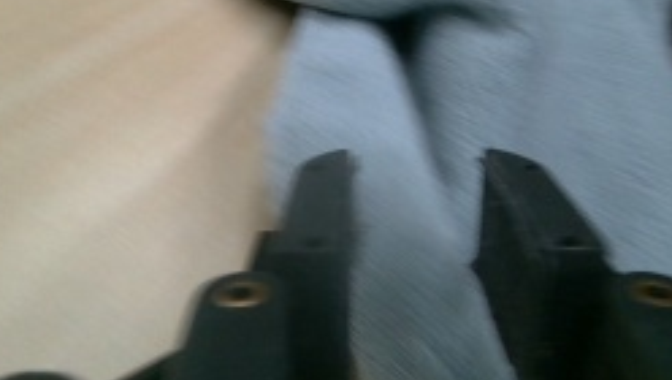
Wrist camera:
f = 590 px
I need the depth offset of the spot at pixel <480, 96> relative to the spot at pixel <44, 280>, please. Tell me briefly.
Roughly 1.0 in farther from the camera.
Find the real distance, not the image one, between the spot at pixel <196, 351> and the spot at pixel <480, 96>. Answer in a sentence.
It comes to 5.1 in.
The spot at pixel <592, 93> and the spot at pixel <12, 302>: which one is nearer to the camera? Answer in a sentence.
The spot at pixel <12, 302> is nearer the lens.
